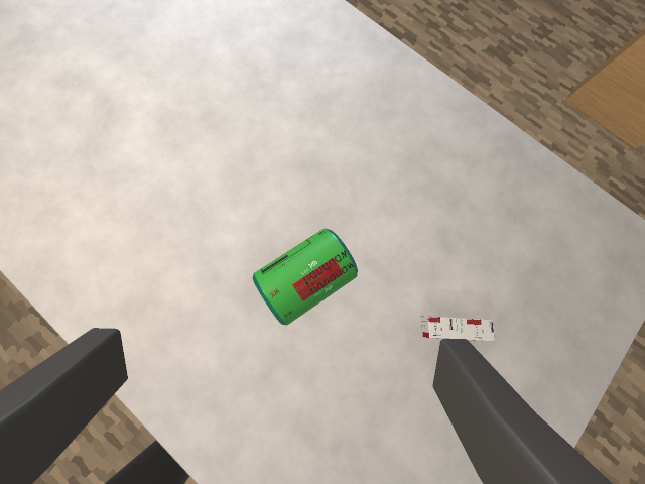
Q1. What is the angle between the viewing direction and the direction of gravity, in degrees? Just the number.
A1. 14

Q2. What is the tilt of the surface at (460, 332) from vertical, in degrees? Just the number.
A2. 90

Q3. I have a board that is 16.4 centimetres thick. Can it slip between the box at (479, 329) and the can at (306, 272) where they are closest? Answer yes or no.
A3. no

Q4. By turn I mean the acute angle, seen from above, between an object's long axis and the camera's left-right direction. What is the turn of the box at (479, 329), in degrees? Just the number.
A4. 3

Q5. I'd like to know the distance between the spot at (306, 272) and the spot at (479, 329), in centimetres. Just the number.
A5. 23.0

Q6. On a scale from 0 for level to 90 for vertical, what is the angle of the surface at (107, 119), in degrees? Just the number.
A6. 0

